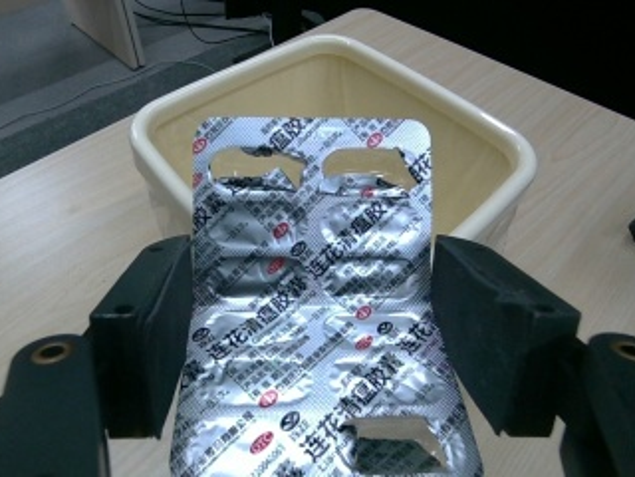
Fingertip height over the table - 19 cm
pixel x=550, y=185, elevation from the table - 0 cm
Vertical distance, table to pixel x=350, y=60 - 14 cm
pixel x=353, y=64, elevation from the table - 14 cm
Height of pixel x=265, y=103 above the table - 13 cm
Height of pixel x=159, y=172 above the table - 15 cm
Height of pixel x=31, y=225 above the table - 0 cm
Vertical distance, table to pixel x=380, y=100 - 13 cm
